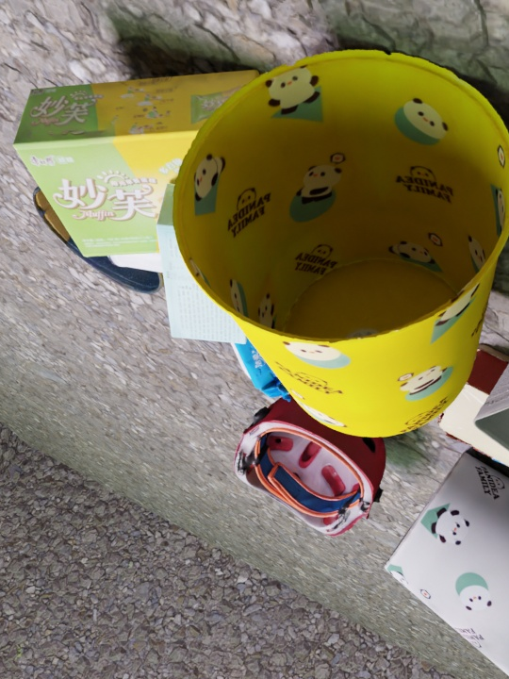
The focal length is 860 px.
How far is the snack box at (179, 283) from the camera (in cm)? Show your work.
Endpoints: (167, 184), (242, 344)
True span ≈ 16.0 cm
Span in the image = √((242 - 167)² + (344 - 184)²) = 177 px
Depth = focal length · true span / span in the image = 860 · 16.0 / 177 = 77.7 cm
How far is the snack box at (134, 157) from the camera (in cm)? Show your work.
Endpoints: (14, 146), (256, 72)
True span ≈ 22.6 cm
Span in the image = √((256 - 14)² + (146 - 72)²) = 253 px
Depth = focal length · true span / span in the image = 860 · 22.6 / 253 = 76.8 cm
